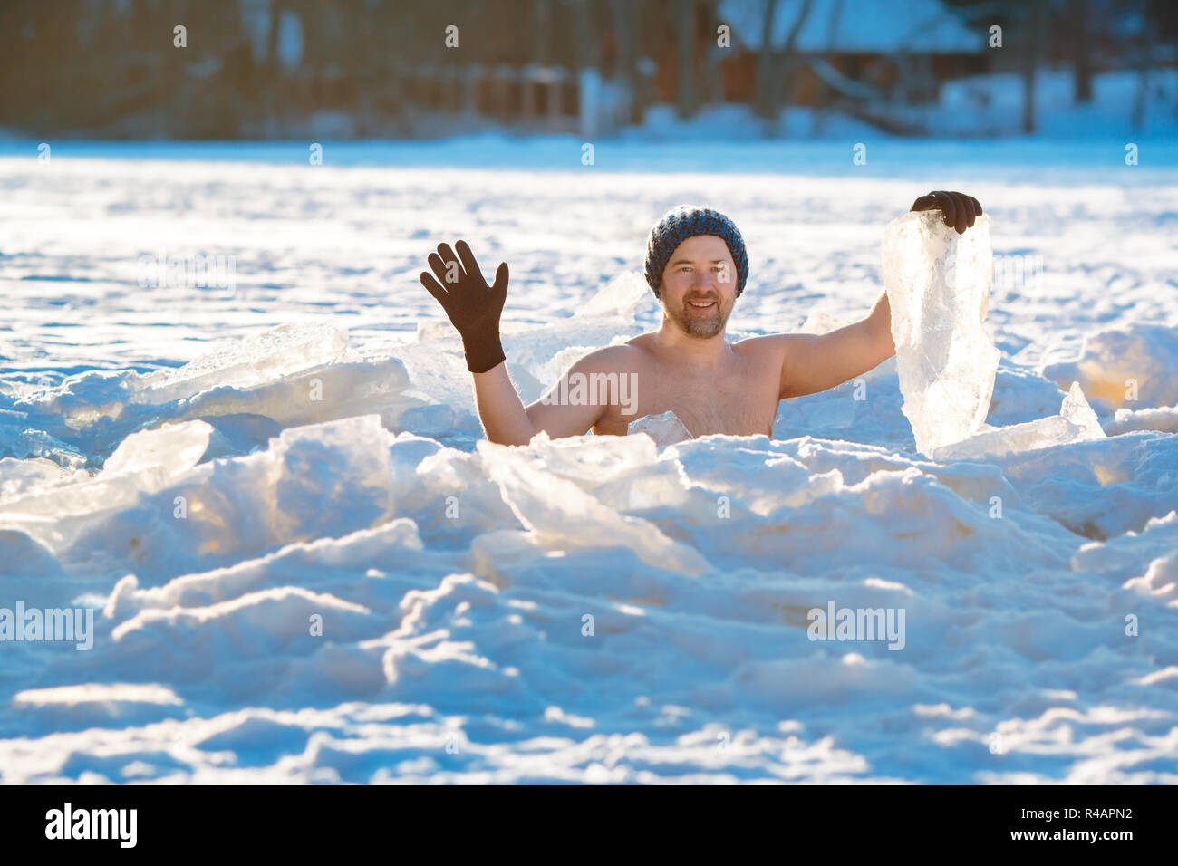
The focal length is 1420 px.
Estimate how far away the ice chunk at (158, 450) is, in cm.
409.4
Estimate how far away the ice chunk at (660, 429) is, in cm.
431.6
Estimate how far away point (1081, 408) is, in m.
4.73
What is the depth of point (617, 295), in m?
6.62
